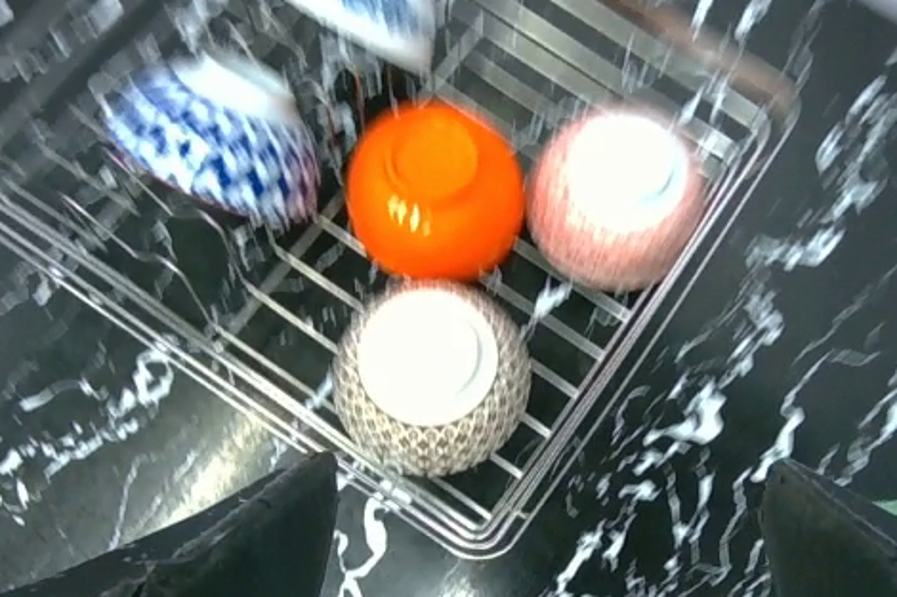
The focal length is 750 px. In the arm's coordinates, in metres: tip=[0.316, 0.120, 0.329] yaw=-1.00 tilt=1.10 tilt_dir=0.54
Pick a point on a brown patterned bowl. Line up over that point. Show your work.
Brown patterned bowl: at (432, 369)
Spot straight below the gripper: (513, 526)
Gap right in the picture ≈ -0.044 m
Gap up in the picture ≈ 0.079 m
Picture right, in the arm's axes = (cos(yaw), sin(yaw)) = (cos(-1.00), sin(-1.00)) = (0.540, -0.841)
Picture up, in the arm's axes = (-sin(yaw), cos(yaw)) = (0.841, 0.540)
Move = gap right × picture right + gap up × picture up = -0.044 × (0.540, -0.841) + 0.079 × (0.841, 0.540) = (0.043, 0.080) m
Goal = tip + move = (0.316, 0.120) + (0.043, 0.080) = (0.359, 0.200) m
Distance to move = √(0.043² + 0.080²) = 0.091 m
Lined up before moving (within 0.02 m)? 0.091 ≥ 0.02, so no
